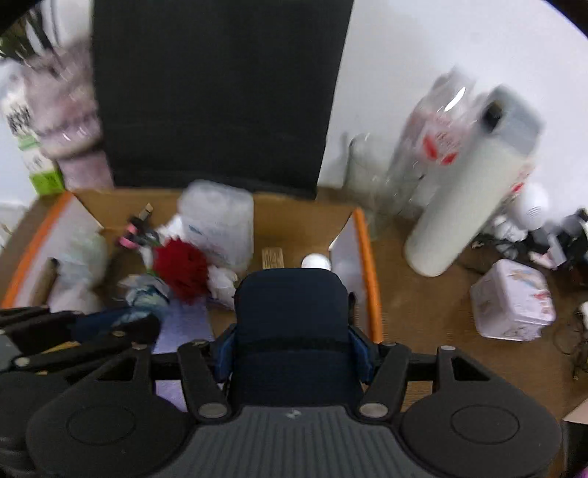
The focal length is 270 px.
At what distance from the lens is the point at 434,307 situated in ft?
0.952

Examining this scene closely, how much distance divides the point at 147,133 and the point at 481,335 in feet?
1.467

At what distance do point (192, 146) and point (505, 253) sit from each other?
48.1 cm

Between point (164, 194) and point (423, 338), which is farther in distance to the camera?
point (423, 338)

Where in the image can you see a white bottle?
[474, 191]

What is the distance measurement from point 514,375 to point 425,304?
0.167 meters

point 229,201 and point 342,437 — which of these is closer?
point 342,437

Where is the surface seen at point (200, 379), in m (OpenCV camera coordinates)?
(-0.027, 0.032, 0.069)

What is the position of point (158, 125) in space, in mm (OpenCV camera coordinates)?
(-137, -138, 222)

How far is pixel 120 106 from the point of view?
0.201 metres

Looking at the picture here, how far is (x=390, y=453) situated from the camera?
0.136ft

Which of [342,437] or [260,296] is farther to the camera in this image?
[260,296]

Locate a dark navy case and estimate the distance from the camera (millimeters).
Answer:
[290, 313], 114 millimeters

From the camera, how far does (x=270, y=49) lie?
0.162m

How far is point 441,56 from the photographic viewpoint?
21.4 centimetres

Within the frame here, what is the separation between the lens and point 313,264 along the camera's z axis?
0.940 ft

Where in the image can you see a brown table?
(434, 313)

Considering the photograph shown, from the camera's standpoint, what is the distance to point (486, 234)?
362 millimetres

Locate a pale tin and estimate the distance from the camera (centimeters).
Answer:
[513, 300], 23.4 centimeters

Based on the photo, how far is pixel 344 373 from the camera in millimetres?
97

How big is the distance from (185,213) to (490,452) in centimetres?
24.3
